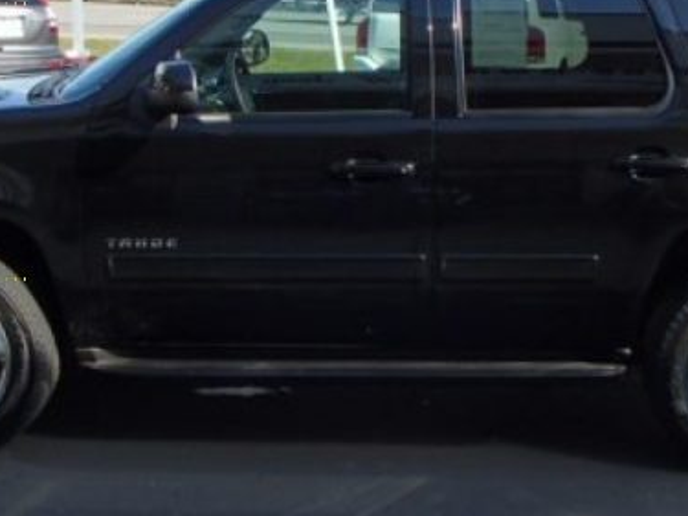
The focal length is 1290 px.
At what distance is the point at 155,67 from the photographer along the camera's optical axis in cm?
448

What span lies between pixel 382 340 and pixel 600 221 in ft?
2.86

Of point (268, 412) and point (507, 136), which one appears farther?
point (268, 412)

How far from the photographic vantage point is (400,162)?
441 centimetres

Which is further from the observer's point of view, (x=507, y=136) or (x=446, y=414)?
(x=446, y=414)

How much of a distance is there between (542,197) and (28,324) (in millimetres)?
1832

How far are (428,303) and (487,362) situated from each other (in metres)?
0.32

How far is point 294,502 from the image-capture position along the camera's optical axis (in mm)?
4298

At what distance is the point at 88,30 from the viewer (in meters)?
29.7

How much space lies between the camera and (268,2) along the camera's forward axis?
4569 mm

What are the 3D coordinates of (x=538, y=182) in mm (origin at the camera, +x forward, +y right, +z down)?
(4397, 664, -257)

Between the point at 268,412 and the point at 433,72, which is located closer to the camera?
the point at 433,72

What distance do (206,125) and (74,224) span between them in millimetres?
573

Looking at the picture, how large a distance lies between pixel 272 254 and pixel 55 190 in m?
0.78

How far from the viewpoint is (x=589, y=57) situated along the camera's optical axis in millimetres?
4454

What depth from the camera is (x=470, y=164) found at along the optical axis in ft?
14.4

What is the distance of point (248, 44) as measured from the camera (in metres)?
4.57

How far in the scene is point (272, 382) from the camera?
181 inches

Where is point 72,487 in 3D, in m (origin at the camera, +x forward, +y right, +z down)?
(4.41, -0.91, 0.77)

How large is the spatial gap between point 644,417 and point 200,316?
189 centimetres

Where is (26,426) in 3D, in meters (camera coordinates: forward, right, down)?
(4.81, -1.16, 0.62)
